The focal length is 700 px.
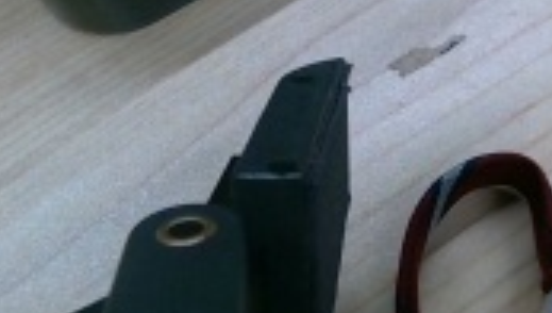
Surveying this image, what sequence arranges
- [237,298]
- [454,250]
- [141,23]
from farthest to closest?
[141,23]
[454,250]
[237,298]

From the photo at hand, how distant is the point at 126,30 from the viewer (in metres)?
0.160

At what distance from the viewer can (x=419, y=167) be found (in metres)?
0.143

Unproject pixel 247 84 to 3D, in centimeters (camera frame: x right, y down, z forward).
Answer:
(-0.6, -1.6, 15.4)

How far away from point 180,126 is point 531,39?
8.0 cm

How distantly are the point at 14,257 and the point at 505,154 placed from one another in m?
0.097

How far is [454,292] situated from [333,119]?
61 millimetres

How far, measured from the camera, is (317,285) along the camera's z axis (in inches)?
3.18

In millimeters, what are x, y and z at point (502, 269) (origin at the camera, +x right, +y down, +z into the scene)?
(45, 23, 134)

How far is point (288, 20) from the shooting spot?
0.517ft

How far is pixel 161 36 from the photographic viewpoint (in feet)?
0.524

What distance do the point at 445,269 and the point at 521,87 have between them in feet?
0.143

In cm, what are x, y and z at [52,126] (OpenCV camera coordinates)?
(-4.6, -0.7, 15.5)

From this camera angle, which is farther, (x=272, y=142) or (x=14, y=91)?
(x=14, y=91)

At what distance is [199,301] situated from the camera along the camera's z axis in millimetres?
65

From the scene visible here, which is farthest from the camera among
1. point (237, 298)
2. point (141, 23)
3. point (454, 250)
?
point (141, 23)

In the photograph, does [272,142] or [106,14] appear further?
[106,14]

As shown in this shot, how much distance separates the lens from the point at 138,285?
0.068 m

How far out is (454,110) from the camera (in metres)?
0.146

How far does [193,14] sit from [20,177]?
0.161 ft

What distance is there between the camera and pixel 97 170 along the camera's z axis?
5.94 inches

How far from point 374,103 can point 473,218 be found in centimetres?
3.2

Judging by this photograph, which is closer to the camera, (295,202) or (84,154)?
(295,202)
